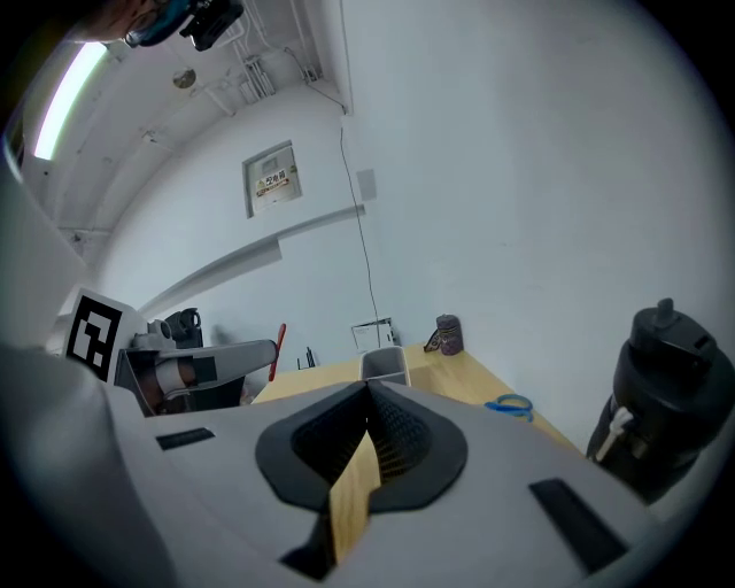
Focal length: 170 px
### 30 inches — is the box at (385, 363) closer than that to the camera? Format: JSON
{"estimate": true}

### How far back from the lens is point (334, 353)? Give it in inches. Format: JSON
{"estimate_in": 50.0}

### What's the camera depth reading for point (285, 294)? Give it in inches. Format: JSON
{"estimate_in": 49.7}

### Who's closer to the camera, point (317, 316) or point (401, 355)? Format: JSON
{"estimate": "point (401, 355)"}

